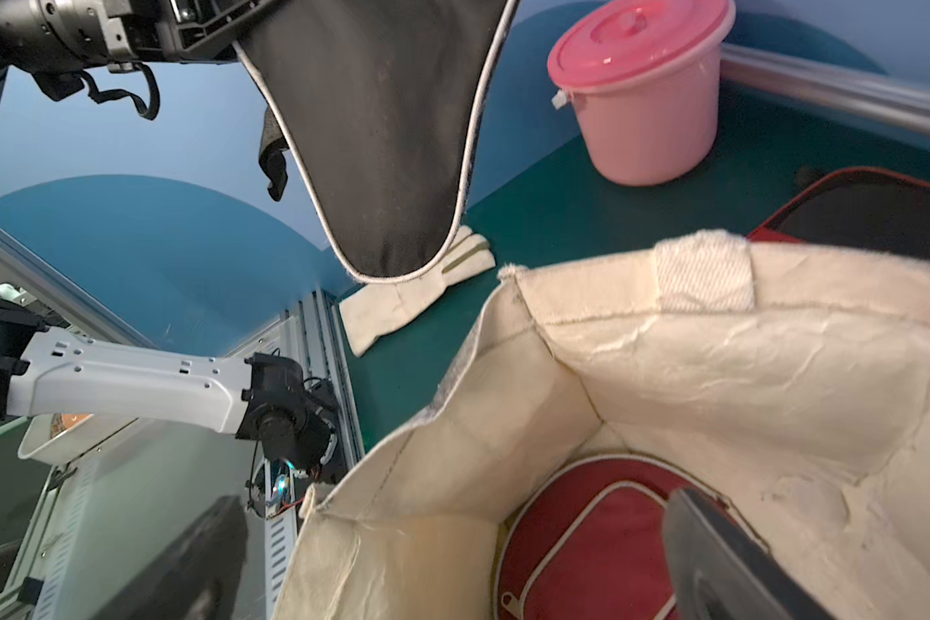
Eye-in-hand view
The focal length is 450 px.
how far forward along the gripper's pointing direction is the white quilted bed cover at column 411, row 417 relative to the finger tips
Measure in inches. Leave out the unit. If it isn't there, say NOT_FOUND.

NOT_FOUND

